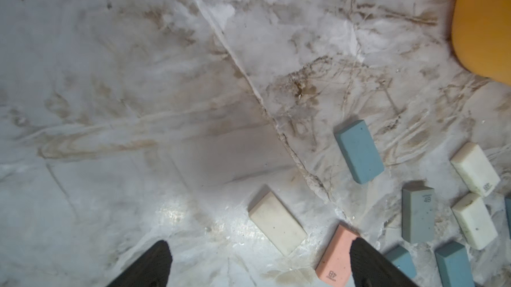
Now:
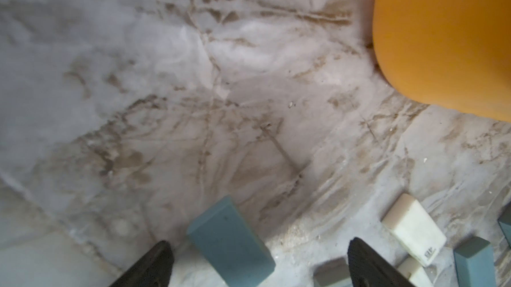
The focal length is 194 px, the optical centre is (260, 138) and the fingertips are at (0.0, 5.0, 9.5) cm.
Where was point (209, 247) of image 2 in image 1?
[350, 145]
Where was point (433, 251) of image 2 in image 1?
[490, 186]
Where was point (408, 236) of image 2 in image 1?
[471, 170]
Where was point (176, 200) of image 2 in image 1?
[329, 118]
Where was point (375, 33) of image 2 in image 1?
[453, 30]
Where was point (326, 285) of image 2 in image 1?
[414, 191]
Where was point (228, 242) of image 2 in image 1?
[361, 144]
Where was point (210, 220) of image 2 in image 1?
[353, 128]
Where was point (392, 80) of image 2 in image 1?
[464, 60]
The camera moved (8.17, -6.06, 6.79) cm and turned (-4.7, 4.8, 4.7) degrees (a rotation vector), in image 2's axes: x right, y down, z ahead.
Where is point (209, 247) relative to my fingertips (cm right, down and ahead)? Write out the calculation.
In image 1: (350, 145)
Lens distortion: small
With the camera's turn undone = (350, 145) rotated by (4.7, -4.8, -4.7) degrees = (331, 123)
Parallax in y = 123 - 247 = -124 px
Pixels from centre = 123 - 138 = -15 px
Depth = (focal length * move down - pixels from centre * move ahead) / parallax = (194 * (-6.06) - (-15) * 6.79) / (-124) = (-1175.64 - (-101.85)) / (-124) = -1073.79 / (-124) = 8.7 cm
Right of the camera ~ -2.3 cm
Down from the camera ~ 4.6 cm
Offset = (right, down, depth) - fingertips = (-2.3, 4.6, 8.7) - (0.0, 5.0, 9.5) = (-2.3, -0.4, -0.8) cm
If I closed now, would that point be between the fingertips? maybe
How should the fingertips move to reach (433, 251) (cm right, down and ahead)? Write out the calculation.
In image 1: (490, 186)
Lens distortion: small
With the camera's turn undone = (490, 186) rotated by (4.7, -4.8, -4.7) degrees = (454, 150)
Parallax in y = 150 - 251 = -101 px
Pixels from centre = 150 - 138 = 12 px
Depth = (focal length * move down - pixels from centre * move ahead) / parallax = (194 * (-6.06) - 12 * 6.79) / (-101) = (-1175.64 - 81.48) / (-101) = -1257.12 / (-101) = 12.4 cm
Right of the camera ~ 11.1 cm
Down from the camera ~ 6.7 cm
Offset = (right, down, depth) - fingertips = (11.1, 6.7, 12.4) - (0.0, 5.0, 9.5) = (11.1, 1.7, 2.9) cm
If I closed now, would that point be between the fingertips? no
